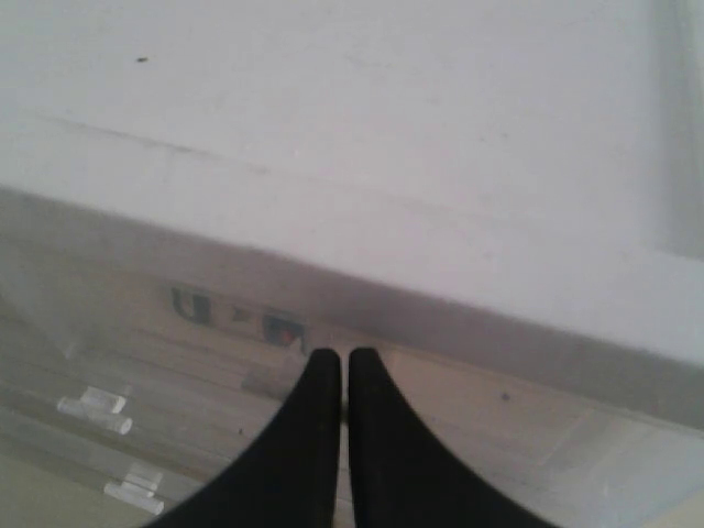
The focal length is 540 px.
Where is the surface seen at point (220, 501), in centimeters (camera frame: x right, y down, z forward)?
(-1.5, 3.0, 6.3)

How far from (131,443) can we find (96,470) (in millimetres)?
21

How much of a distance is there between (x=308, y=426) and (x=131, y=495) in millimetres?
246

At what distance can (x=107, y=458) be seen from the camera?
0.956 ft

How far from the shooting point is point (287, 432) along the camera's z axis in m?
0.082

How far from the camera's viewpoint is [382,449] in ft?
0.254

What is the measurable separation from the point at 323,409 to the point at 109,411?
0.254m

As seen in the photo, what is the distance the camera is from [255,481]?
69mm

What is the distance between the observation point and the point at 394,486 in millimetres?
67

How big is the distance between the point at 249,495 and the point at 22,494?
0.939ft

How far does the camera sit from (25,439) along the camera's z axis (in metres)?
0.298

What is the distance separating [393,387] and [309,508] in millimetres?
37

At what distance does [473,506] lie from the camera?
0.063m

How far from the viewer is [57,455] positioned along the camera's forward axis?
0.961ft

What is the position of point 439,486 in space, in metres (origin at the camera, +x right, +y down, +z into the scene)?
(0.011, 0.030, 0.068)

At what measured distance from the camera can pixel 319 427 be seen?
0.084 m

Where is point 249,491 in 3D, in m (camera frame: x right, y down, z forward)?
(-0.012, 0.030, 0.066)
